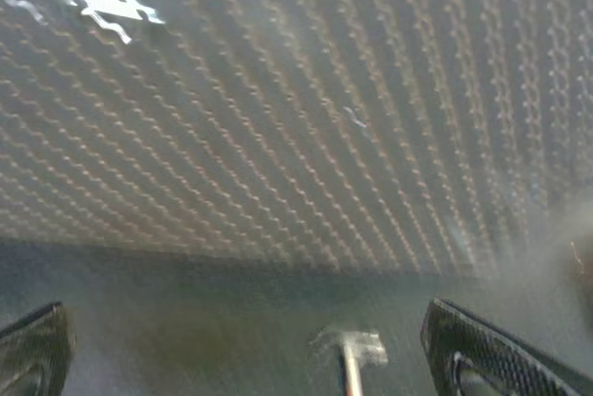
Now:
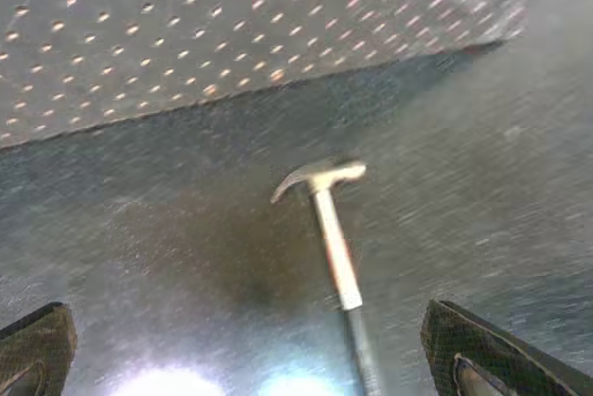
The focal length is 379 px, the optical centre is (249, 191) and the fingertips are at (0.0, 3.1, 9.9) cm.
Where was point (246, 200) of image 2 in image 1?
[286, 336]
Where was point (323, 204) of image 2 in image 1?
[352, 368]
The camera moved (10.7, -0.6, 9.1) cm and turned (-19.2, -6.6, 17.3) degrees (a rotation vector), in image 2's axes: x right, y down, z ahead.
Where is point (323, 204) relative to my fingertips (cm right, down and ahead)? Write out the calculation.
In image 1: (352, 368)
Lens distortion: small
With the camera's turn undone = (352, 368) rotated by (19.2, 6.6, -17.3) degrees = (419, 193)
Parallax in x = 419 - 323 = 96 px
Pixels from centre = 419 - 249 = 170 px
Depth = (focal length * move right - pixels from centre * move ahead) / parallax = (379 * 10.7 - 170 * 9.1) / 96 = (4055.3 - 1547) / 96 = 2508.3 / 96 = 26.1 cm
Right of the camera = (x - centre x) * depth / focal length = (323 - 249) * 26.1 / 379 = 5.1 cm
Down from the camera = (y - centre y) * depth / focal length = (204 - 191) * 26.1 / 379 = 0.9 cm
Offset = (right, down, depth) - fingertips = (5.1, 0.9, 26.1) - (0.0, 3.1, 9.9) = (5.1, -2.2, 16.2) cm
Between the fingers? no
